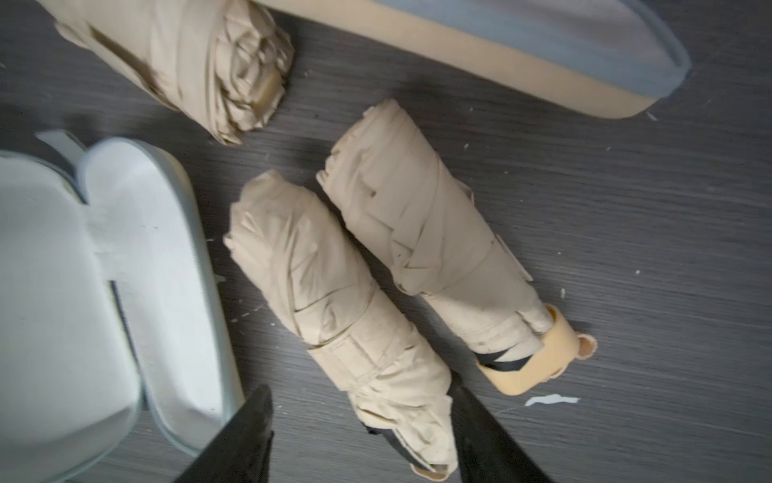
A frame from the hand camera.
Suppose the beige umbrella at (x=411, y=215) and the beige sleeve at (x=293, y=252) trade spots. Would the beige umbrella at (x=411, y=215) then be the one farther left in the image?
1. yes
2. no
1
Viewing this image upside down (turned, not mirrored), which side of the beige sleeve at (x=293, y=252) is the beige umbrella at (x=411, y=215) on, left or right?
1. left
2. right
1
